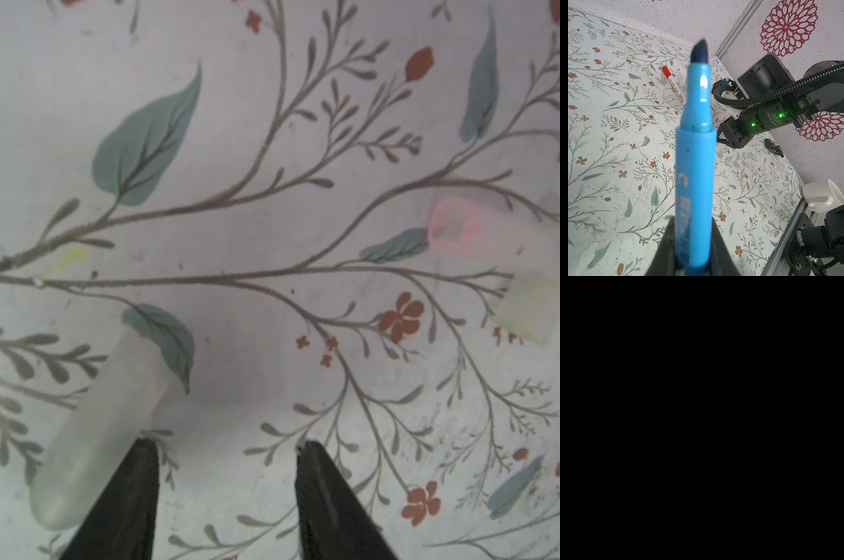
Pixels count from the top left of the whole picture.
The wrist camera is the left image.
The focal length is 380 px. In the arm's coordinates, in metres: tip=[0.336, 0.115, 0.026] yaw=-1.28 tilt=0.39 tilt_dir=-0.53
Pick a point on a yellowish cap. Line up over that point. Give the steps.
Yellowish cap: pixel (531, 308)
Spot straight below the gripper: (211, 430)
Error right in the picture: about 0.115 m
Error up in the picture: about 0.022 m
Picture right, in the arm's axes = (cos(yaw), sin(yaw)) = (cos(-1.28), sin(-1.28)) = (0.287, -0.958)
Picture up, in the arm's axes = (-sin(yaw), cos(yaw)) = (0.958, 0.287)
Move = error right * picture right + error up * picture up = 0.115 * (0.287, -0.958) + 0.022 * (0.958, 0.287) = (0.054, -0.104) m
New position = tip + move = (0.336, 0.115) + (0.054, -0.104) = (0.390, 0.011) m
Distance to move = sqrt(0.054^2 + (-0.104)^2) = 0.117 m
Lined up to begin with (within 0.02 m)? 0.117 >= 0.02, so no
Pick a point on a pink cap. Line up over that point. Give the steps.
Pink cap: pixel (473, 226)
Spot straight below the gripper: (211, 430)
Error right in the picture: about 0.078 m
Error up in the picture: about 0.052 m
Picture right, in the arm's axes = (cos(yaw), sin(yaw)) = (cos(-1.28), sin(-1.28)) = (0.287, -0.958)
Picture up, in the arm's axes = (-sin(yaw), cos(yaw)) = (0.958, 0.287)
Move = error right * picture right + error up * picture up = 0.078 * (0.287, -0.958) + 0.052 * (0.958, 0.287) = (0.072, -0.060) m
New position = tip + move = (0.336, 0.115) + (0.072, -0.060) = (0.408, 0.055) m
Distance to move = sqrt(0.072^2 + (-0.060)^2) = 0.094 m
Lined up to begin with (within 0.02 m)? 0.094 >= 0.02, so no
